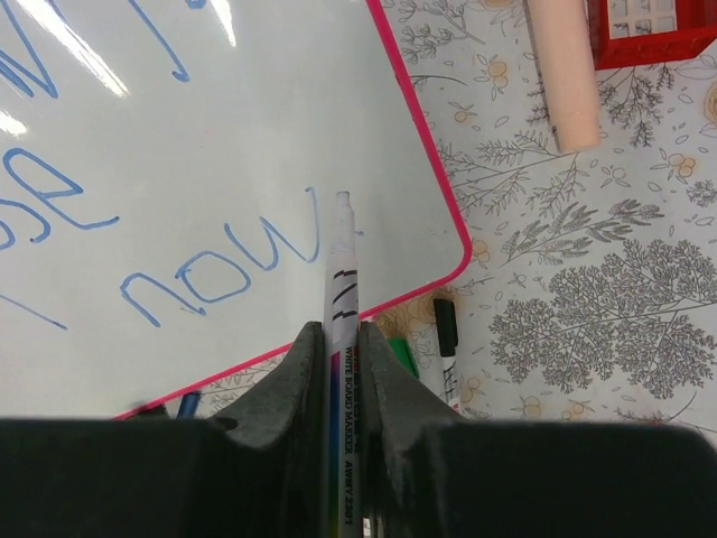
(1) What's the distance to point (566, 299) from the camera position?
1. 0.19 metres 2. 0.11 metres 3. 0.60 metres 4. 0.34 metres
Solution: 4
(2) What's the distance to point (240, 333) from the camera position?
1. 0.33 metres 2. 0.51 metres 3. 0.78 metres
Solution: 1
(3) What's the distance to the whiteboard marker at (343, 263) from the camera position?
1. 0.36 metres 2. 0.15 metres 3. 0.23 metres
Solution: 2
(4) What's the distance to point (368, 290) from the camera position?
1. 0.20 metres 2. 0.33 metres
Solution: 2
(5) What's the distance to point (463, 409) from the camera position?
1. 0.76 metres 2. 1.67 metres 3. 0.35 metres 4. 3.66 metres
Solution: 3
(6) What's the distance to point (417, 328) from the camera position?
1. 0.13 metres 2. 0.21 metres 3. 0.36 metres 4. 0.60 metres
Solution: 3
